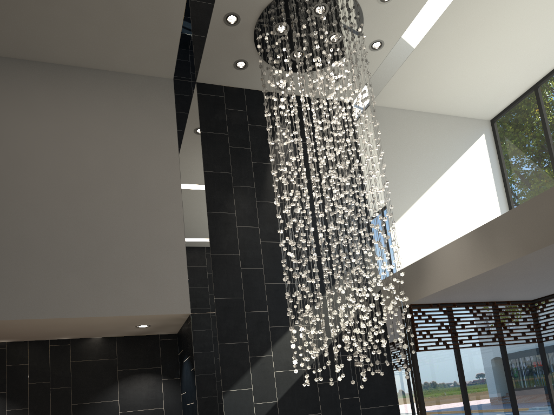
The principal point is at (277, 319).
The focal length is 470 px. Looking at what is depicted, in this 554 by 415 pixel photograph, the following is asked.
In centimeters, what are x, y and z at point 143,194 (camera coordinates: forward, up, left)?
(562, 151, 161)

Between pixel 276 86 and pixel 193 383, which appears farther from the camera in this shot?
pixel 276 86

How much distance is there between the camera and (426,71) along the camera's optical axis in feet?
21.1

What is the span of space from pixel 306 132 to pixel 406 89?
104 inches

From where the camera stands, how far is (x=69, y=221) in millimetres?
5272

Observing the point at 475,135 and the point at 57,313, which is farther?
the point at 475,135

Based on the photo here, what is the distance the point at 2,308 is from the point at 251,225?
2.99 m

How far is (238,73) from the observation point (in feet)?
20.0

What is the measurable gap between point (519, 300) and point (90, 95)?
654cm

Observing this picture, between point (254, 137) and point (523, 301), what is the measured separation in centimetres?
470

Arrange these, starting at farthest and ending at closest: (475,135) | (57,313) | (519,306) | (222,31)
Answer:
(475,135), (519,306), (222,31), (57,313)

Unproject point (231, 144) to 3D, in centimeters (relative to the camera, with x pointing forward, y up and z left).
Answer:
(615, 231, 60)

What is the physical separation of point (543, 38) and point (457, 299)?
3.54 m

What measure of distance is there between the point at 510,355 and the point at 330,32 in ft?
16.5

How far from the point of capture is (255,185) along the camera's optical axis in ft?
20.1

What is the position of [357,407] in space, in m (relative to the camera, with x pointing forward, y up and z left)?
(5.93, -1.12, -1.03)

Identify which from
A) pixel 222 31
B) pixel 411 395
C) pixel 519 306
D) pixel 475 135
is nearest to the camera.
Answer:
pixel 222 31

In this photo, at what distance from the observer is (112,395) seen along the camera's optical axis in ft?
20.5

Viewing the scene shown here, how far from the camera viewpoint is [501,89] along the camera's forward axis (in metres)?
7.02

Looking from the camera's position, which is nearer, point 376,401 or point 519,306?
point 376,401

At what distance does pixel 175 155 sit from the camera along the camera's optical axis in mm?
5856

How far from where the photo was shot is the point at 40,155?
5323 millimetres

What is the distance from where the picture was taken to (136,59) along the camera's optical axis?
568cm
